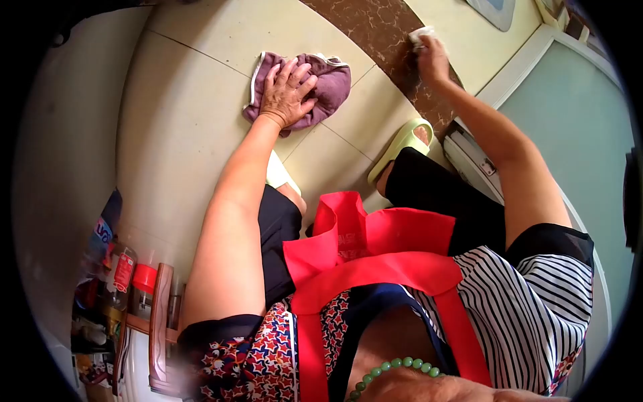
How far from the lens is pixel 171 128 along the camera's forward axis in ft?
1.34

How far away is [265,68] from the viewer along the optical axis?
0.35 meters

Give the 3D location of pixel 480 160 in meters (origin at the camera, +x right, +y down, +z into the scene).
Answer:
(0.418, -0.109, 0.438)

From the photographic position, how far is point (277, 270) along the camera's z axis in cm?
31.2

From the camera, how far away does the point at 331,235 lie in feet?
1.07

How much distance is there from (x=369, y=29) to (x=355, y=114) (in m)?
0.22

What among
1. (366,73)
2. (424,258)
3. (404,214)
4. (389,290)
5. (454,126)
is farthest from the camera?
(454,126)

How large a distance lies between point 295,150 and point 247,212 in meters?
0.31

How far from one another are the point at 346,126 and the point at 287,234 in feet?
0.98

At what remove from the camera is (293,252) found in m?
0.33

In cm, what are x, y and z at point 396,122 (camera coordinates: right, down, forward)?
(18.8, -20.9, 50.2)

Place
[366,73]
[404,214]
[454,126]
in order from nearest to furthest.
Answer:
[404,214], [366,73], [454,126]

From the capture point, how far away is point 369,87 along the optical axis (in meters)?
0.42

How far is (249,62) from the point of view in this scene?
336 mm

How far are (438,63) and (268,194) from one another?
469mm

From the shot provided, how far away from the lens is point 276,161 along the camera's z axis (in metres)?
0.52

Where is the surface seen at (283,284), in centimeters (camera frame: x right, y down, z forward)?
(-6.7, 13.0, 29.7)

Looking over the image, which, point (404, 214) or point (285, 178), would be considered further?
point (285, 178)

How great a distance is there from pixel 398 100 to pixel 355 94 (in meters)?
0.11

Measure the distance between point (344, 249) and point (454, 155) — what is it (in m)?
0.43

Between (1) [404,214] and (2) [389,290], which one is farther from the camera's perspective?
(1) [404,214]

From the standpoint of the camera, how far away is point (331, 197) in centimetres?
43.7
